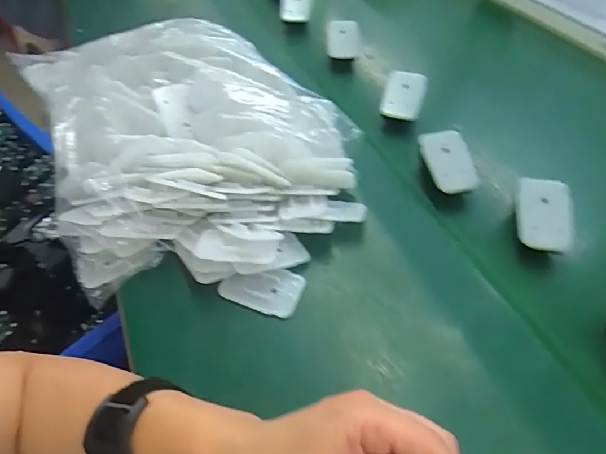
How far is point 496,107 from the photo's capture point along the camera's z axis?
1.313 meters

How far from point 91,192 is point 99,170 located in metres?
0.022

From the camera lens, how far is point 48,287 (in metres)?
0.571

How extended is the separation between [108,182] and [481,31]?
1071 mm

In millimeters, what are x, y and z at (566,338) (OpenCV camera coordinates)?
(206, 87, 338)

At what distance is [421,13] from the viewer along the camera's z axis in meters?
1.077

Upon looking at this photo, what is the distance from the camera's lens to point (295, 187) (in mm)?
411

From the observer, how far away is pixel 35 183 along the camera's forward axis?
0.622m

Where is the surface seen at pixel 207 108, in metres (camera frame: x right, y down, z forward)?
(-0.096, -0.119, 0.432)

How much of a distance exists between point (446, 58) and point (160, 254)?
1.121 metres

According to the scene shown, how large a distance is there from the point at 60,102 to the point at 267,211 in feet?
0.853

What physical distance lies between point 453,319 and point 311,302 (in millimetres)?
117

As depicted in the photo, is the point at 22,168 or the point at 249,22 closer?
the point at 22,168

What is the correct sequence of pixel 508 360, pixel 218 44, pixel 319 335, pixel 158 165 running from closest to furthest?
pixel 508 360, pixel 319 335, pixel 158 165, pixel 218 44

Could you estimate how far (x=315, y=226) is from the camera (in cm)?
39.3

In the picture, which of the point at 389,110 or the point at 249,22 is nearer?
the point at 389,110

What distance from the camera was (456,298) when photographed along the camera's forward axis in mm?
356

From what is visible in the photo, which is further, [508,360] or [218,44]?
[218,44]

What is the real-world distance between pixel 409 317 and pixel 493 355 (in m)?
0.066

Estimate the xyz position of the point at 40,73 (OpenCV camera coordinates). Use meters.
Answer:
(-0.292, -0.171, 0.481)

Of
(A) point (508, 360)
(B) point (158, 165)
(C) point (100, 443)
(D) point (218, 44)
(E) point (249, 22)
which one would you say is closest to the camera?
(C) point (100, 443)

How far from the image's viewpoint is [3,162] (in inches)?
25.78

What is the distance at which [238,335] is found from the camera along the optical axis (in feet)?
1.189
